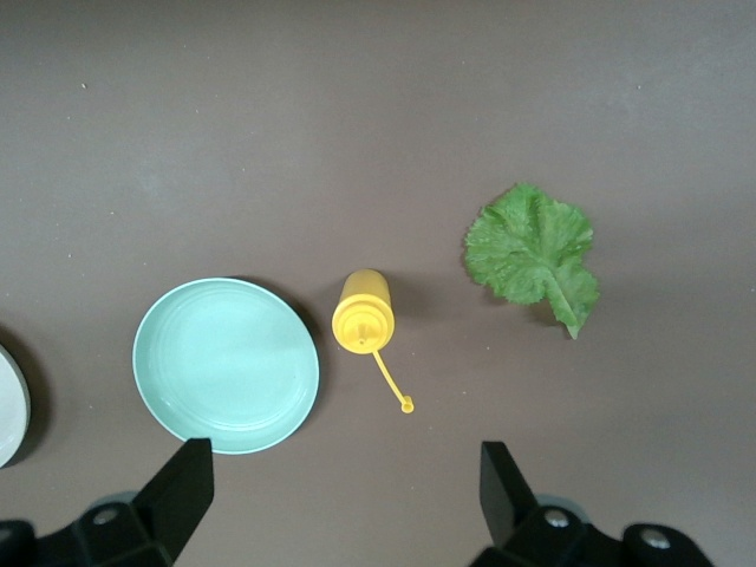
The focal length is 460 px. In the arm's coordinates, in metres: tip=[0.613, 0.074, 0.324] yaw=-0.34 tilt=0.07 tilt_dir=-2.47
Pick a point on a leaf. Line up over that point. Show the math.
Leaf: pixel (528, 241)
Where the gripper would land: (372, 325)
Error right in the picture ≈ 0.153 m
Error up in the picture ≈ 0.049 m
Picture right, in the arm's axes = (cos(yaw), sin(yaw)) = (cos(-0.34), sin(-0.34)) = (0.943, -0.333)
Picture up, in the arm's axes = (-sin(yaw), cos(yaw)) = (0.333, 0.943)
Move = error right * picture right + error up * picture up = 0.153 * (0.943, -0.333) + 0.049 * (0.333, 0.943) = (0.161, -0.005) m
Goal = tip + move = (0.613, 0.074) + (0.161, -0.005) = (0.774, 0.069) m
Distance to move = sqrt(0.161^2 + (-0.005)^2) = 0.161 m
Lined up before the move (within 0.02 m)? 0.161 >= 0.02, so no
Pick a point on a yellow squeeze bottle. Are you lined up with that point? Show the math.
Yellow squeeze bottle: pixel (363, 315)
Where the gripper would land: (372, 325)
Error right in the picture ≈ -0.006 m
Error up in the picture ≈ 0.006 m
Picture right, in the arm's axes = (cos(yaw), sin(yaw)) = (cos(-0.34), sin(-0.34)) = (0.943, -0.333)
Picture up, in the arm's axes = (-sin(yaw), cos(yaw)) = (0.333, 0.943)
Move = error right * picture right + error up * picture up = -0.006 * (0.943, -0.333) + 0.006 * (0.333, 0.943) = (-0.004, 0.008) m
Goal = tip + move = (0.613, 0.074) + (-0.004, 0.008) = (0.609, 0.082) m
Distance to move = sqrt((-0.004)^2 + 0.008^2) = 0.009 m
Lined up (within 0.02 m)? 0.009 < 0.02, so yes
